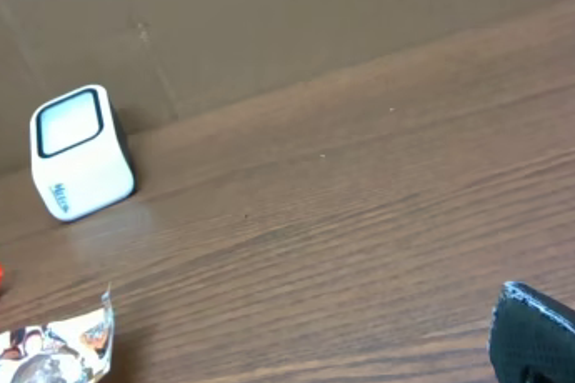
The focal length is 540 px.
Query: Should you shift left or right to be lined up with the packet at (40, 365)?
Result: left
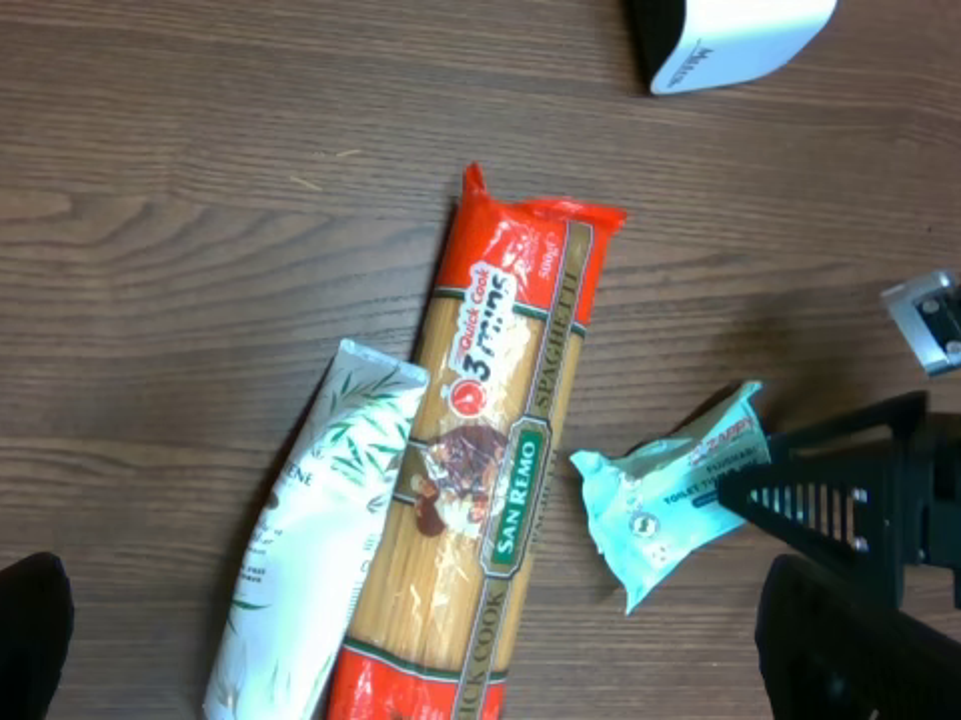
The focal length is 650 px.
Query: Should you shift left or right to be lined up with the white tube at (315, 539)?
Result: left
